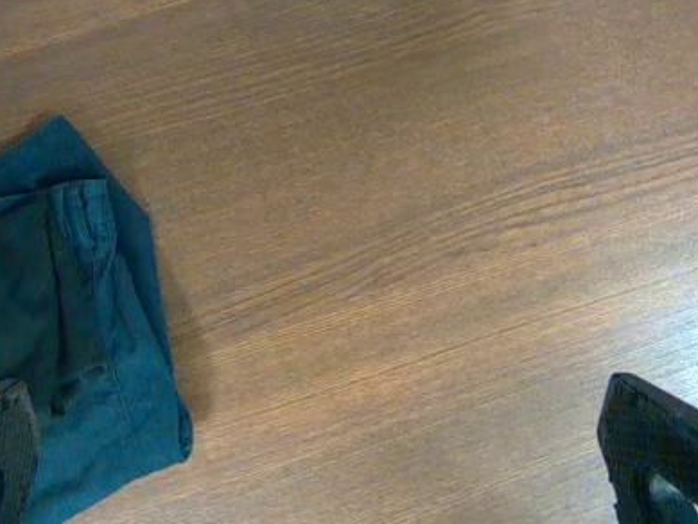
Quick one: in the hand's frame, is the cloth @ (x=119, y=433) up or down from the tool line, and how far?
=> You'd move 9.6in down.
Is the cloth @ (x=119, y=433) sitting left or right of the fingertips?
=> Left, that's it.
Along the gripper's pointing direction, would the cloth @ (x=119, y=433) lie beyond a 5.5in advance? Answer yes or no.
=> Yes.
